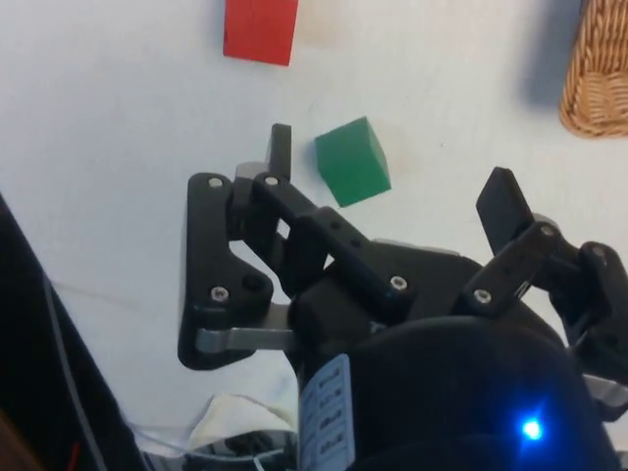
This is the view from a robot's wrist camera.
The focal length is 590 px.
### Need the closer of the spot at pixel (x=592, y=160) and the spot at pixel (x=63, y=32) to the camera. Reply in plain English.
In this photo, of the spot at pixel (x=592, y=160) and the spot at pixel (x=63, y=32), the one closer to the camera is the spot at pixel (x=63, y=32).

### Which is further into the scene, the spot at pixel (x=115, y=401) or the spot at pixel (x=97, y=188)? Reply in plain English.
Depth comparison of the spot at pixel (x=115, y=401) and the spot at pixel (x=97, y=188): the farther is the spot at pixel (x=115, y=401).

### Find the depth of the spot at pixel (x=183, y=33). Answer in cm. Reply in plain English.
The spot at pixel (x=183, y=33) is at a depth of 47.7 centimeters.

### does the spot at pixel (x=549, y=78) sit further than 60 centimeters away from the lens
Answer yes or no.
no

